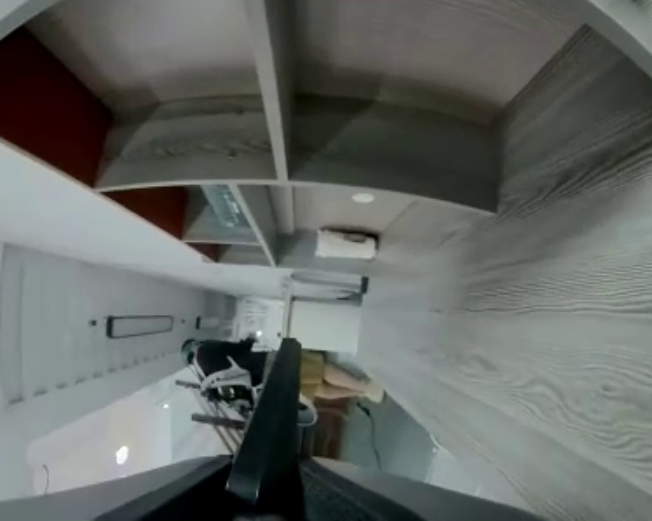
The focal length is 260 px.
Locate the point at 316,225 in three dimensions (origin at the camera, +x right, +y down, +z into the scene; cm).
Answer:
(-3.2, -12.1, 93.6)

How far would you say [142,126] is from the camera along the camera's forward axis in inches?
13.74

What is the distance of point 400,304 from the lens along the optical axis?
70.3 centimetres

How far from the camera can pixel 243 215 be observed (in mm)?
520

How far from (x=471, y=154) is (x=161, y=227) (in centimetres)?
58.8

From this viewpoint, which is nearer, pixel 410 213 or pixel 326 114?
pixel 326 114

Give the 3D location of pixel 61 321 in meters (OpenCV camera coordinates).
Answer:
(-2.303, 0.414, 1.568)

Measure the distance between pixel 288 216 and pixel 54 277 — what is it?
7.360 ft

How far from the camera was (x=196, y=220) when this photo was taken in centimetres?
65.7

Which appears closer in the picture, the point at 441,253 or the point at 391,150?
the point at 391,150

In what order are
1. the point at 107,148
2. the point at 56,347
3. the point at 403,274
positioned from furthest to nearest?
the point at 56,347 → the point at 403,274 → the point at 107,148

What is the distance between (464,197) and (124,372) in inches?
141.52

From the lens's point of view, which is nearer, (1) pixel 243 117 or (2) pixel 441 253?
(1) pixel 243 117

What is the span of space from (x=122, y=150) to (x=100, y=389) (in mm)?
2894

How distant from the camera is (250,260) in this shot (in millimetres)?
972

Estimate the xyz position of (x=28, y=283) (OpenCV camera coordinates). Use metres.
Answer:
(-2.235, 0.024, 1.255)

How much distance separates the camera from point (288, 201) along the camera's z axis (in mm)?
713

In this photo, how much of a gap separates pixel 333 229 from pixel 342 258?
4.67 inches

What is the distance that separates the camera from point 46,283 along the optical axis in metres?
1.427

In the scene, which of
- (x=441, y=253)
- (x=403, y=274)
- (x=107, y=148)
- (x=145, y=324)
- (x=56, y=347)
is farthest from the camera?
(x=145, y=324)

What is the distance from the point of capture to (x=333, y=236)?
0.934 meters

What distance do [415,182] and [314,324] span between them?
1.395 metres

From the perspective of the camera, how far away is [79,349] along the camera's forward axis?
174.3 centimetres
